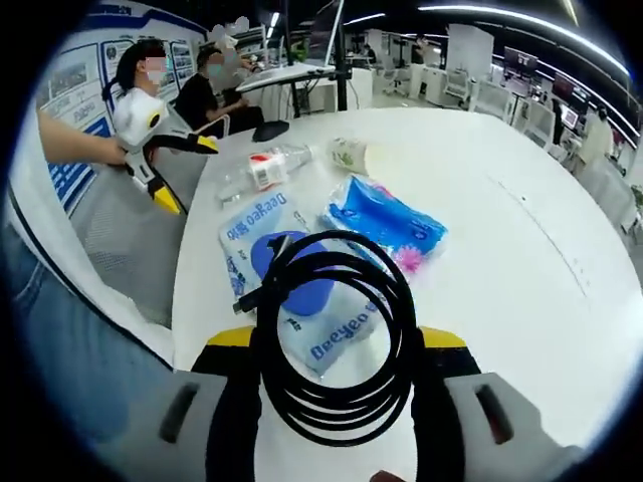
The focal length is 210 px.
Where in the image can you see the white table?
(522, 261)

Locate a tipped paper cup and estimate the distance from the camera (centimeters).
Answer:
(348, 153), 29.5 centimeters

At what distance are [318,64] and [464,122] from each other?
0.507m

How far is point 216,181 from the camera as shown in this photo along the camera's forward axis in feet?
1.177

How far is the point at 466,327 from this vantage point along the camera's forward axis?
16.4 centimetres

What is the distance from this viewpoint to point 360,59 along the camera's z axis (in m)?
3.666

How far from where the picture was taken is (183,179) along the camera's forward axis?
0.344 m

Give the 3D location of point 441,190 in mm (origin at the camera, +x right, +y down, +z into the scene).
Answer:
(175, -72, 300)

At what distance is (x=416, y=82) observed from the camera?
3069mm

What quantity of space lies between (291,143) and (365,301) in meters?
0.380

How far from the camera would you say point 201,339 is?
0.171 meters

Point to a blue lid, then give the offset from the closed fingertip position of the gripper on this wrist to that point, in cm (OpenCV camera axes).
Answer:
[313, 296], offset (-2.8, 0.2, 6.5)

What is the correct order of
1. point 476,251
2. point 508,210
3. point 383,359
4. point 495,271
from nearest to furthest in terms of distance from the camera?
1. point 383,359
2. point 495,271
3. point 476,251
4. point 508,210

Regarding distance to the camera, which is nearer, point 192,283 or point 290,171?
point 192,283

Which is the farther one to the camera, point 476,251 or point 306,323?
point 476,251

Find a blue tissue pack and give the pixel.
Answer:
[387, 221]

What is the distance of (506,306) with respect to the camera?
0.168m

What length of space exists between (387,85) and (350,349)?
4.883 m

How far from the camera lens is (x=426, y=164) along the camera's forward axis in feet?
1.149

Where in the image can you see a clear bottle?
(256,173)

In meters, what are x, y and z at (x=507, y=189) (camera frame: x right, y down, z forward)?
(0.345, -0.090, 0.301)

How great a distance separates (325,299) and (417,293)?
0.304 feet

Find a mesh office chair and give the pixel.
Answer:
(121, 241)
